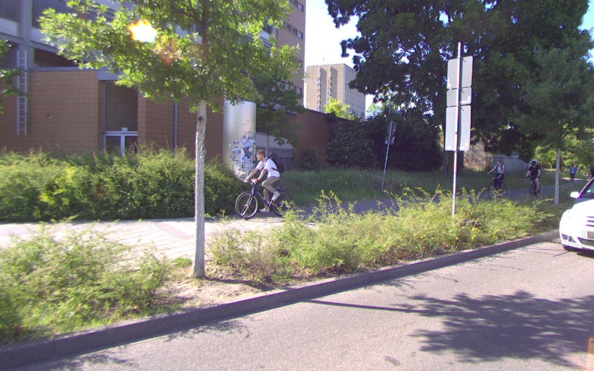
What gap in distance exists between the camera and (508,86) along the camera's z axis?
20760 mm

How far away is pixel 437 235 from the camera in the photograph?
6919 millimetres

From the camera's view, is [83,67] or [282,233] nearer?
[83,67]

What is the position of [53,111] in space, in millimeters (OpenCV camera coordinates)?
(-10844, -3201, 19303)

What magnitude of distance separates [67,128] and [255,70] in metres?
16.8

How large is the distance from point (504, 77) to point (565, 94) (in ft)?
31.0

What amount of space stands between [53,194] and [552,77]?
13704mm

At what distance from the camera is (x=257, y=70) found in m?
5.23

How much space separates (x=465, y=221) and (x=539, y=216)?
2701 millimetres

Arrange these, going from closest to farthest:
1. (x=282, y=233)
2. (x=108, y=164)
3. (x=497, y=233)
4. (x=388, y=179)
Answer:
(x=282, y=233) → (x=497, y=233) → (x=108, y=164) → (x=388, y=179)

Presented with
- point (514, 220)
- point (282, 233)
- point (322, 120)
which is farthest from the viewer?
point (322, 120)

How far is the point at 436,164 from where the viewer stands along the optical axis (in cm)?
3530

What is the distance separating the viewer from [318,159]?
92.3 feet

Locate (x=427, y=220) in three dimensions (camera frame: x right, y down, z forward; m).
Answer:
(2.37, 0.62, 7.32)

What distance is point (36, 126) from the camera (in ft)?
64.6

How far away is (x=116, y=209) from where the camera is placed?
9.76 m

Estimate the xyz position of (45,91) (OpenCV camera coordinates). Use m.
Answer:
(-11.25, -4.07, 19.40)

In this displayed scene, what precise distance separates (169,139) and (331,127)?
16332mm

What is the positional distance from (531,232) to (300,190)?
8.40 meters

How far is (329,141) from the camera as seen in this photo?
1262 inches

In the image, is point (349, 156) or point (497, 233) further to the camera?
point (349, 156)

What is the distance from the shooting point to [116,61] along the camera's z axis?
4.74 metres

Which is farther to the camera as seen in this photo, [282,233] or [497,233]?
[497,233]
